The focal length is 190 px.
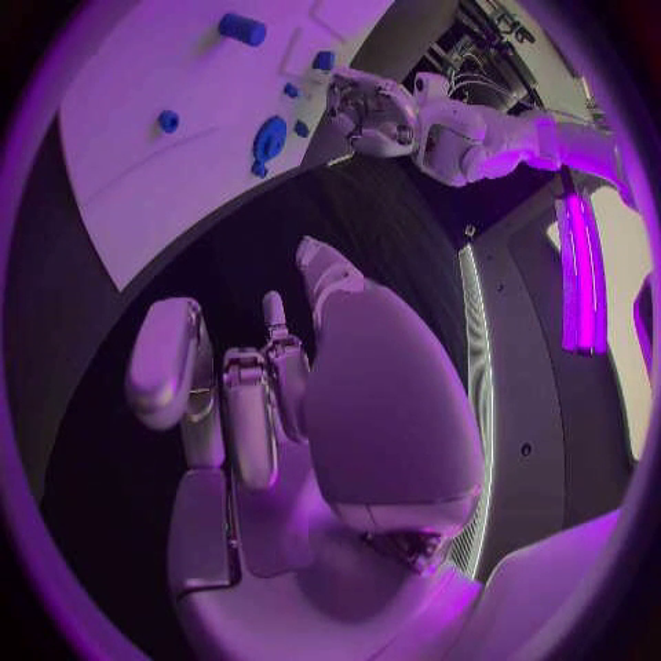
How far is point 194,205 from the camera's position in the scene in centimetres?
18.6

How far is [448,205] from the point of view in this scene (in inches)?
81.21

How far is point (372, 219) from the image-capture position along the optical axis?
1.196m

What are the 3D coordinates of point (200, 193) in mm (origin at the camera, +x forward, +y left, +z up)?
(179, 155, 138)

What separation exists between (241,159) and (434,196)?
2821mm

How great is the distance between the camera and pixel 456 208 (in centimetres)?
203.3

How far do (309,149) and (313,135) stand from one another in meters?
0.037

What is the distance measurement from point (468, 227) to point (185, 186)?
10.266ft

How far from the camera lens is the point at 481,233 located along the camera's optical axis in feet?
6.630

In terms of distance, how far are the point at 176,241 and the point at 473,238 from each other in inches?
126.01

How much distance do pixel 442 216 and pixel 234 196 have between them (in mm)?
2865

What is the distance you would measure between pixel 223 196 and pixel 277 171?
0.434 feet

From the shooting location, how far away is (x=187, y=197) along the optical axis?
0.164 meters

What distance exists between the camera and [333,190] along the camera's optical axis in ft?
3.406

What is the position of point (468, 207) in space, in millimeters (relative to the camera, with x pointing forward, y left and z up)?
(1947, -2028, 1395)

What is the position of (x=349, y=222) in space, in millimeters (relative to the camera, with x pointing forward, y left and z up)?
(1027, -143, 511)

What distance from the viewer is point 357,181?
126.6cm

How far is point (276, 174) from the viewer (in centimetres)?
31.3
